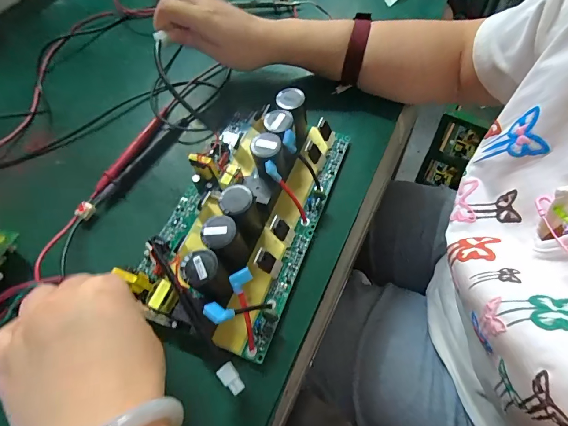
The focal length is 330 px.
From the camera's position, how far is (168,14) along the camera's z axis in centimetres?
33.5

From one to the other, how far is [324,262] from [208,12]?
27.5 cm

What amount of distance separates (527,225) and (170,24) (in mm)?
384

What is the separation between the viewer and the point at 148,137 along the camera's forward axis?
14.93 inches

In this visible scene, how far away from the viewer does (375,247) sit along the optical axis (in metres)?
0.516

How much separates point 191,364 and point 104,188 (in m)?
0.195

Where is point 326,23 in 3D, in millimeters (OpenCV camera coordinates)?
(50, -215, 361)

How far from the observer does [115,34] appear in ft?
1.551

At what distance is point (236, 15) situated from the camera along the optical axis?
0.340m

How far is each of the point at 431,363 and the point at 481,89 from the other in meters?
0.322

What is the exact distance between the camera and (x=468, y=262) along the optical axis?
9.71 inches

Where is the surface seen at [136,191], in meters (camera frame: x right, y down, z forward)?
(-0.151, -0.023, 0.361)

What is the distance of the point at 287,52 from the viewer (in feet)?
1.182

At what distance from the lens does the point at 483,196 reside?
0.284m

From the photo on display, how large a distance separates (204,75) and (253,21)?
10.1cm

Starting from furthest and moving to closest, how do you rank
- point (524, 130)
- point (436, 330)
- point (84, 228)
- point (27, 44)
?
point (27, 44) > point (436, 330) > point (84, 228) > point (524, 130)

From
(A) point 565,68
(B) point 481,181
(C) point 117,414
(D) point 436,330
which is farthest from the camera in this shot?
(D) point 436,330

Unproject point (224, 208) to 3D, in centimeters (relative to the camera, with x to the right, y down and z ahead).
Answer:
(-4.8, -0.4, 27.8)

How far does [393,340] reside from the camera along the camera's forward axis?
405mm

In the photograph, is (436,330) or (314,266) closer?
(314,266)

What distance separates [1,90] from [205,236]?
0.399 metres

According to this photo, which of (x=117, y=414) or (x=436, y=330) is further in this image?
(x=436, y=330)
